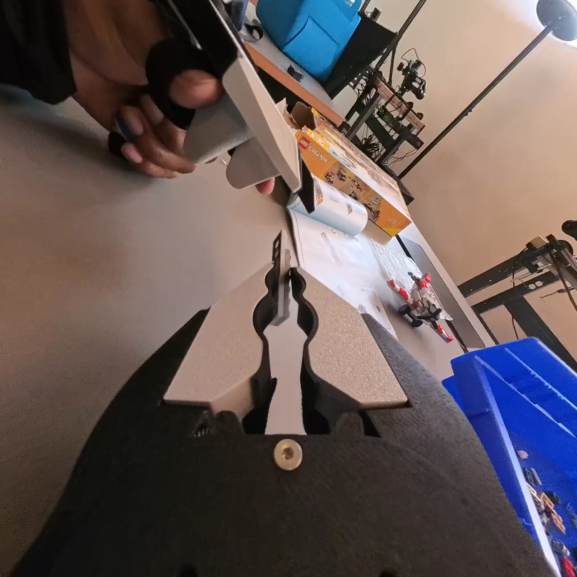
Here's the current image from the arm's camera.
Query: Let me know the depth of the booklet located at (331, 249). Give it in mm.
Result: Around 313 mm.
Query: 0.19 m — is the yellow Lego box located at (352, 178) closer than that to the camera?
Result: nope
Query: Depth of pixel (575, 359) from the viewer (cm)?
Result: It's about 157.9 cm away.
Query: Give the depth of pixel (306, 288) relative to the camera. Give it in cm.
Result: 11.2 cm, roughly.
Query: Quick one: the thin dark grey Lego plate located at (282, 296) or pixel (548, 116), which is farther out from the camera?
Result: I'd go with pixel (548, 116).
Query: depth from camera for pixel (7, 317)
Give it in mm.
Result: It's about 113 mm away.
